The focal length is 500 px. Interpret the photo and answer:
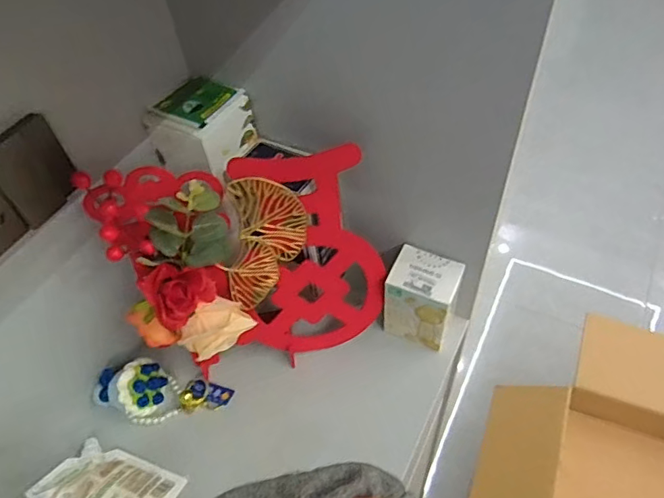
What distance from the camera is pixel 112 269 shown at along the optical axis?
0.494m

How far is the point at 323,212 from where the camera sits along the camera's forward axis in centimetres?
47.5

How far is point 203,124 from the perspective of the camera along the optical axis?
1.498ft

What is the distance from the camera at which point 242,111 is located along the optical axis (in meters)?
0.490

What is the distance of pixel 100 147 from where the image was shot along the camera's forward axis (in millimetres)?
452

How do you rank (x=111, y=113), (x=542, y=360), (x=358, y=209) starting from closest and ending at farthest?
1. (x=111, y=113)
2. (x=358, y=209)
3. (x=542, y=360)

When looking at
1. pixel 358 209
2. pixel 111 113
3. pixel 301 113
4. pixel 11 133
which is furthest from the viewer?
pixel 358 209

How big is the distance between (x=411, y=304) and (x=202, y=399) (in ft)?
0.812

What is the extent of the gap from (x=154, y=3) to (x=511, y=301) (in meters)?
1.560

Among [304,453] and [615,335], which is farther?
[615,335]

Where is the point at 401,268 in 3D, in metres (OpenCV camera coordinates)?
(0.071, 0.020, 0.517)

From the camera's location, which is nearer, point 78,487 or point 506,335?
point 78,487

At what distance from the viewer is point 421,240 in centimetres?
52.9

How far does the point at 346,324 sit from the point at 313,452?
16.6 centimetres

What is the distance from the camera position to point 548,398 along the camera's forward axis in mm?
1199

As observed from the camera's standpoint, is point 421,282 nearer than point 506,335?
Yes

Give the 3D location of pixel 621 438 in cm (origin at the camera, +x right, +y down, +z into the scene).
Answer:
(69.6, 45.4, 120.1)

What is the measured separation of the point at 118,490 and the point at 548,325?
1.518m

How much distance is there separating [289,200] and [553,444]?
1027 millimetres

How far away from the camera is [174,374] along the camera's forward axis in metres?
0.562

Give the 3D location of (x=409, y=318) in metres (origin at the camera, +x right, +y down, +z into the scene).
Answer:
(0.083, 0.074, 0.538)

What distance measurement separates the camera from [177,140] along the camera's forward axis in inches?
18.67

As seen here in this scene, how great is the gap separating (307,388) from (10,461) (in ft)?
1.001
